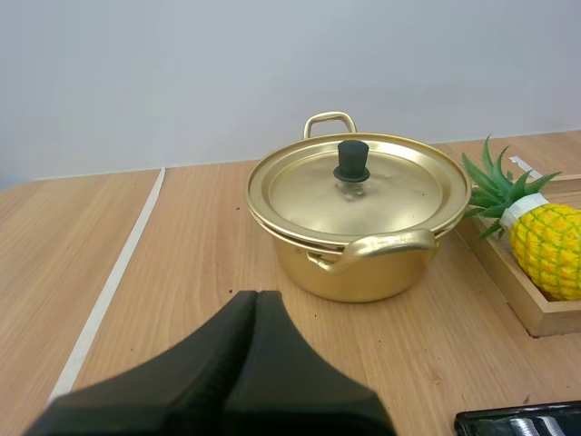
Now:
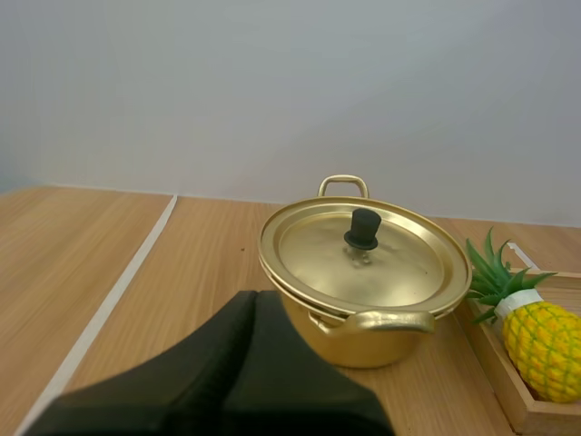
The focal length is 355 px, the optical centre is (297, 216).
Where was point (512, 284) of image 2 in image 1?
[514, 191]
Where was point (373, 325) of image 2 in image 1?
[370, 251]
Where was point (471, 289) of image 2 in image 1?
[473, 204]
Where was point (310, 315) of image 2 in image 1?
[308, 255]
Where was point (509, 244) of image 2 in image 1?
[511, 158]
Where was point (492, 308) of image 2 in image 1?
[497, 220]
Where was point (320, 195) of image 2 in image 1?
[306, 138]
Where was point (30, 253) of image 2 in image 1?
[28, 248]
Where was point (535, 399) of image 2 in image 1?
[548, 300]
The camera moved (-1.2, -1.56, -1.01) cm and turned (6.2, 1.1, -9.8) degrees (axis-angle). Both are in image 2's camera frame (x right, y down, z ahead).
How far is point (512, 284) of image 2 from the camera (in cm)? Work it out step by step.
Match in image 1: (514, 191)
Lens distortion: small
With the camera's turn undone = (514, 191) rotated by (-6.2, -1.1, 9.8) degrees = (503, 266)
Shift in y = 266 − 284 = -18 px
Pixels from centre = 266 − 216 = 50 px
Depth = (focal length × move down − pixels from centre × move ahead) ÷ shift = (355 × (-1.56) − 50 × (-1.01)) ÷ (-18) = (-553.8 − (-50.5)) ÷ (-18) = -503.3 ÷ (-18) = 28.0 cm
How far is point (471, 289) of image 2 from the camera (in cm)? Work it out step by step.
Match in image 1: (473, 204)
Lens distortion: small
With the camera's turn undone = (473, 204) rotated by (-6.2, -1.1, 9.8) degrees = (462, 272)
Shift in y = 272 − 289 = -17 px
Pixels from centre = 272 − 216 = 56 px
Depth = (focal length × move down − pixels from centre × move ahead) ÷ shift = (355 × (-1.56) − 56 × (-1.01)) ÷ (-17) = (-553.8 − (-56.56)) ÷ (-17) = -497.24 ÷ (-17) = 29.2 cm
